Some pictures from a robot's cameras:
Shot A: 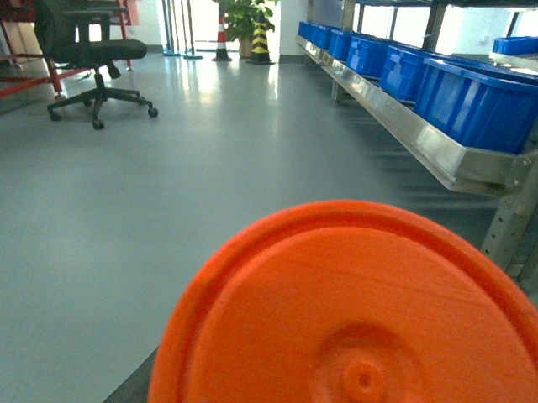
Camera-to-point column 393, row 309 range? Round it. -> It's roughly 7 cm from the lens.
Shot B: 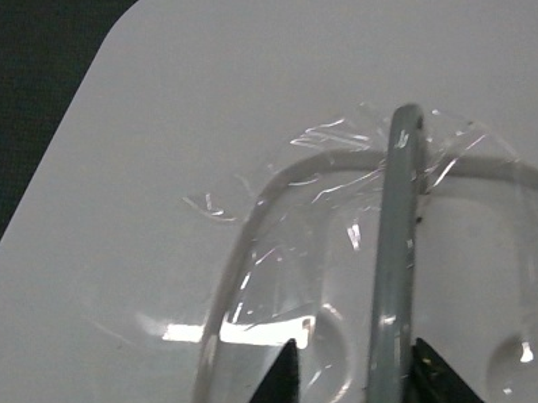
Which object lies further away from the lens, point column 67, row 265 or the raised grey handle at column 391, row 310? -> Point column 67, row 265, I'd say.
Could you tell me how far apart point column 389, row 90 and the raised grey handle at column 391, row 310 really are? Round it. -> 9 cm or so.
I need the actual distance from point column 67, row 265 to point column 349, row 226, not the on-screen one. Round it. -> They're about 7 cm apart.
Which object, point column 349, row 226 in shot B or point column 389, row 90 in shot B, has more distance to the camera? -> Point column 389, row 90 in shot B is deeper.
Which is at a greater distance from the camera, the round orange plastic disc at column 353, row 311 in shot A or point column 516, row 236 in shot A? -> Point column 516, row 236 in shot A is deeper.
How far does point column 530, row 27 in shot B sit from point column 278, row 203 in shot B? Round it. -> Around 10 cm.
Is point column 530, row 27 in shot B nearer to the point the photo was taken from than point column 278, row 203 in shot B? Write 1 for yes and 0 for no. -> 0
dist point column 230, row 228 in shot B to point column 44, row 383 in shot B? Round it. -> My estimate is 5 cm.
